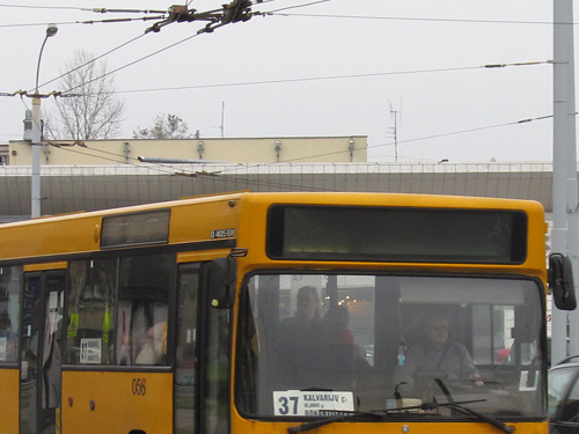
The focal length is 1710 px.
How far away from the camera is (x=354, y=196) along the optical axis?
37.8ft

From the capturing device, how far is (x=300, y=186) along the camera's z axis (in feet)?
222

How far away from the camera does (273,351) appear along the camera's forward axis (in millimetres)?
11041

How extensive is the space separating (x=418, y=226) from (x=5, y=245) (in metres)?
5.21

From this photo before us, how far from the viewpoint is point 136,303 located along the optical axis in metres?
12.7

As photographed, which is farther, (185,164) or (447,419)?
(185,164)

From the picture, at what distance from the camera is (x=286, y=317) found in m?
11.1

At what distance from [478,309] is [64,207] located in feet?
204

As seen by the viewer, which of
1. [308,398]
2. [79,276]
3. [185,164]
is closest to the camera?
[308,398]

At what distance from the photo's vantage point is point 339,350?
11.1 metres

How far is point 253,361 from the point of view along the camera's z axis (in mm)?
11038

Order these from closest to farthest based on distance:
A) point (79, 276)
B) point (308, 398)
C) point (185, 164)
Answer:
point (308, 398)
point (79, 276)
point (185, 164)

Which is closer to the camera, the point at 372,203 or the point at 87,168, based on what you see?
the point at 372,203

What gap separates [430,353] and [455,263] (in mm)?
702

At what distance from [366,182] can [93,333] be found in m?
57.9

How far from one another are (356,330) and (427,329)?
19.8 inches

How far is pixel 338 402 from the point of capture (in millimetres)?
11073

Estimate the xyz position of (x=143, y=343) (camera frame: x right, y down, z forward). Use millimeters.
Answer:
(-1075, 926, 12512)

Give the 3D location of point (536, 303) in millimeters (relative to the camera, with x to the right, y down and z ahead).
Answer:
(1696, 596, 11784)

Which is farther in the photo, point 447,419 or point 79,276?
point 79,276

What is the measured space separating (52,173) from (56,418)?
2227 inches

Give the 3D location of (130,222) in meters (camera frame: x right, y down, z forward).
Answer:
(-1.21, 0.04, 12.98)

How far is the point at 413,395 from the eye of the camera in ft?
36.9
